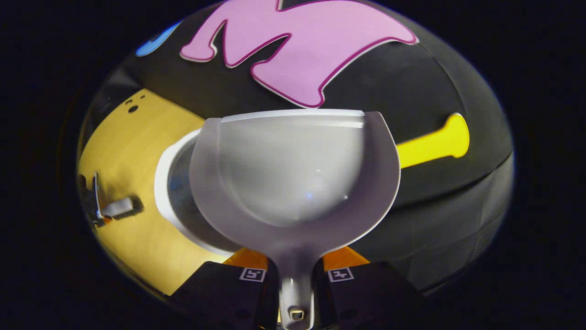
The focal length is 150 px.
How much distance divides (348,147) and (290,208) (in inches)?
3.49

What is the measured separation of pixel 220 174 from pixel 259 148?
0.051m

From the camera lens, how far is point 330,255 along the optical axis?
0.283 ft

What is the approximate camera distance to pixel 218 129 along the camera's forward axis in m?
0.140

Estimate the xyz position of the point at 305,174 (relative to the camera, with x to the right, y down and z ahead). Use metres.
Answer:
(0.011, 0.007, 0.140)

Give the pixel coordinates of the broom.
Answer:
(114,207)

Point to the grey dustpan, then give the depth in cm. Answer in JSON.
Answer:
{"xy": [293, 174], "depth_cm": 14.0}

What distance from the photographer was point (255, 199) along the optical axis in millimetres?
137

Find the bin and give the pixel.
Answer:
[176,204]

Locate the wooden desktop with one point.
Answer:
[123, 151]

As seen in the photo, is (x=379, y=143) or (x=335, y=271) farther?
(x=379, y=143)

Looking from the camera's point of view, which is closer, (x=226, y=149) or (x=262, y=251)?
(x=262, y=251)

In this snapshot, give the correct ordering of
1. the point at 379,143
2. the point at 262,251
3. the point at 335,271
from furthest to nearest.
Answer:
the point at 379,143, the point at 262,251, the point at 335,271

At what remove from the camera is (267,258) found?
0.086 metres

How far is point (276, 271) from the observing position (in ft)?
0.237

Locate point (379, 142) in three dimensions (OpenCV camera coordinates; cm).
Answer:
(8.8, -3.0, 13.1)

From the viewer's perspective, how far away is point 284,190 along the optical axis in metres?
0.139

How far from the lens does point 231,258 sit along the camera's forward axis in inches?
3.13

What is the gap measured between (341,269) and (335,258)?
0.058 feet

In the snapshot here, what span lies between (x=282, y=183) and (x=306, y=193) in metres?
0.025

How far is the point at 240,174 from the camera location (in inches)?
5.51
